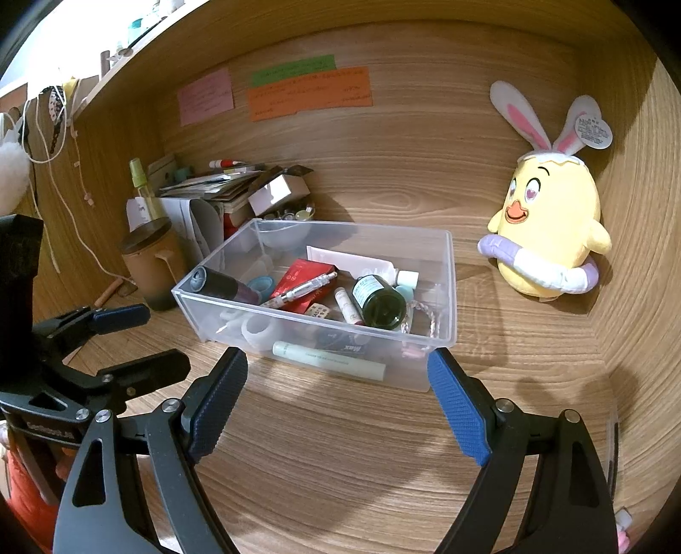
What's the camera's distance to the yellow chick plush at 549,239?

Relative to the camera, the yellow chick plush at 549,239 sits at a depth of 19.7cm.

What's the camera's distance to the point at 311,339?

Relative to the camera, the point at 311,339 sits at a depth of 20.1cm.

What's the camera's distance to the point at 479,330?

Relative to the camera, the point at 479,330 sits at a depth of 24.6cm.

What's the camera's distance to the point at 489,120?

Relative to the camera, the point at 489,120 sits at a depth of 26.6cm.

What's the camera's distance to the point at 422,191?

Relative to the camera, the point at 422,191 sits at a depth of 36.9cm.

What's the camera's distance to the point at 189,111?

Relative to the camera, the point at 189,111 sits at a depth of 38.2cm.

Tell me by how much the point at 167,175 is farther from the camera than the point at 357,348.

The depth of the point at 167,175 minus the depth of the point at 357,348 comes out to 23.7cm.

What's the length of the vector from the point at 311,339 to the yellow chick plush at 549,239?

distance from the point at 311,339 to the yellow chick plush at 549,239 is roughly 25.0cm

